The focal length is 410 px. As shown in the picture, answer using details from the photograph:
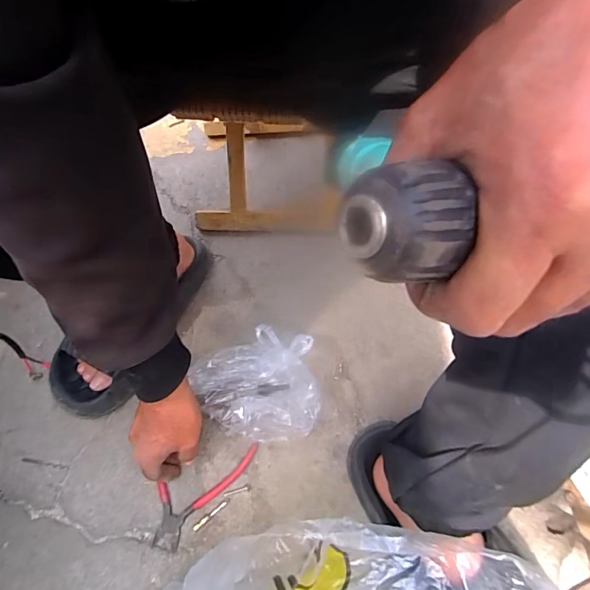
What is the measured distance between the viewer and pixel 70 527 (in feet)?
1.591

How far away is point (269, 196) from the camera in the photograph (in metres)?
0.682

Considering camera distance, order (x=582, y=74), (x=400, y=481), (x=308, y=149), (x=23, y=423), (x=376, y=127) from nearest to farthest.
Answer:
(x=582, y=74) → (x=376, y=127) → (x=400, y=481) → (x=23, y=423) → (x=308, y=149)

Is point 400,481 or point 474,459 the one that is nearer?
point 474,459

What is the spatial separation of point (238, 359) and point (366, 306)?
0.200 metres

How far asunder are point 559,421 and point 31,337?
636mm

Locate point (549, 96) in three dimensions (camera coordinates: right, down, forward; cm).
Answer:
(6.8, -5.3, 10.9)

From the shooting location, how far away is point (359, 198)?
12.0cm

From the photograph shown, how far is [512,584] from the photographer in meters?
0.353

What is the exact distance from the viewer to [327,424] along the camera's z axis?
20.93 inches

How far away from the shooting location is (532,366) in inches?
11.17

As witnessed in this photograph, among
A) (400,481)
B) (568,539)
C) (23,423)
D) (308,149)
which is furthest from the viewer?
(308,149)

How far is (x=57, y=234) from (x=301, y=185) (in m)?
0.476

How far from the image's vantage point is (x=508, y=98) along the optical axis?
0.115 metres

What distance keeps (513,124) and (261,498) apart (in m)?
0.491

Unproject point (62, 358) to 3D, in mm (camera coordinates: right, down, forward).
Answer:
(-314, 85, 555)

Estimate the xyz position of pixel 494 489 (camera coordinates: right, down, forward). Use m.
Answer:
(0.144, 0.140, 0.301)

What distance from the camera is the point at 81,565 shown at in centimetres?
46.6

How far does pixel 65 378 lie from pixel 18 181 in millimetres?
399

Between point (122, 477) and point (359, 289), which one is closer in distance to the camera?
point (122, 477)

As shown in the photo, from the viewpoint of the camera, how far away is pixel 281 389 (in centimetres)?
55.5

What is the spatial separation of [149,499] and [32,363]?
0.251 metres

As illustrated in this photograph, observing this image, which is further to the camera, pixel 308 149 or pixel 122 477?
pixel 308 149
